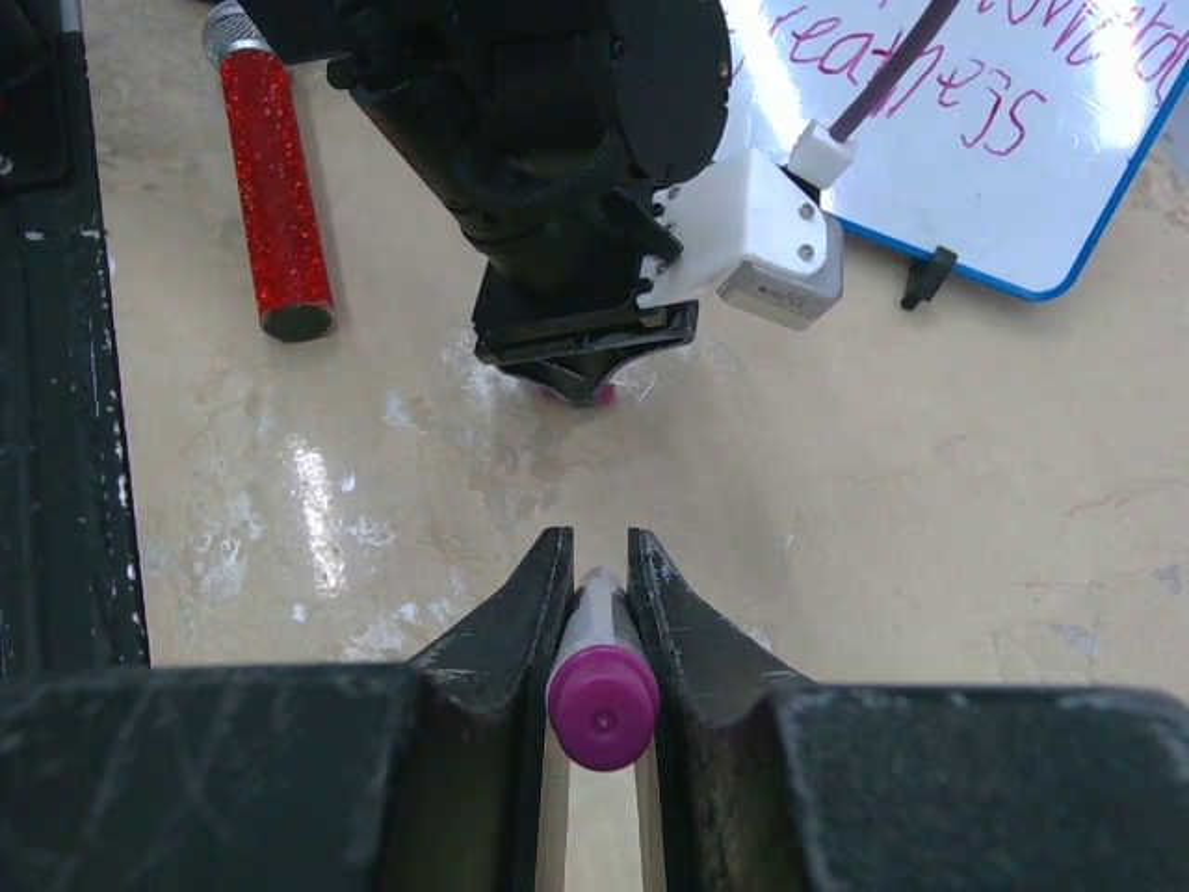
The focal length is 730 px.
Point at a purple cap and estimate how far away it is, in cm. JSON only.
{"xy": [604, 695], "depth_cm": 7.9}
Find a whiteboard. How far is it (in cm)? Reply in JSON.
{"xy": [1000, 157], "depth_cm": 41.8}
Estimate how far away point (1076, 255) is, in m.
0.422
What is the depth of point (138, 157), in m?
0.453
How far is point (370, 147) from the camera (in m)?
0.468
